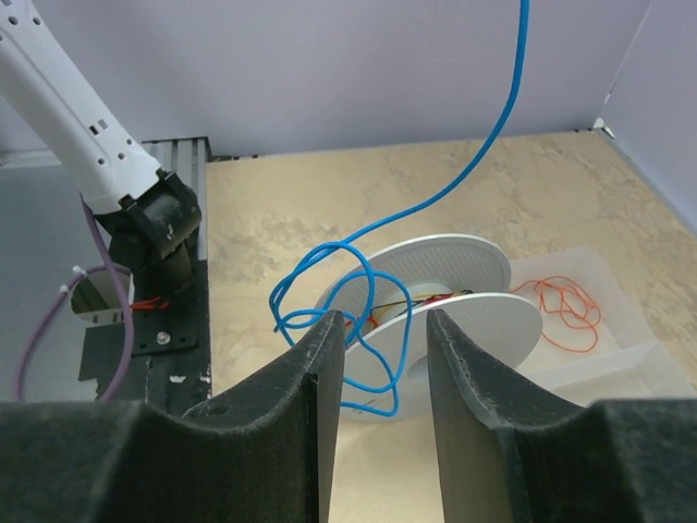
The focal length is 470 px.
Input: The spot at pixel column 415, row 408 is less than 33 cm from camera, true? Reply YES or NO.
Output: NO.
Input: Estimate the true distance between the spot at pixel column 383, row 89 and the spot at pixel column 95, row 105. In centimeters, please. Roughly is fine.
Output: Roughly 47 cm.
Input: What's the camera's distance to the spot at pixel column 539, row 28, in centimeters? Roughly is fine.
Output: Roughly 74 cm.
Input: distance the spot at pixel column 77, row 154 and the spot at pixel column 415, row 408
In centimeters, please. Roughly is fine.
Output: Roughly 39 cm.
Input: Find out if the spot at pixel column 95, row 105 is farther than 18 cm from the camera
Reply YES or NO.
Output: YES.
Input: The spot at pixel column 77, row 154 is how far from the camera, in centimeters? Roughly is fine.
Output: Roughly 43 cm.
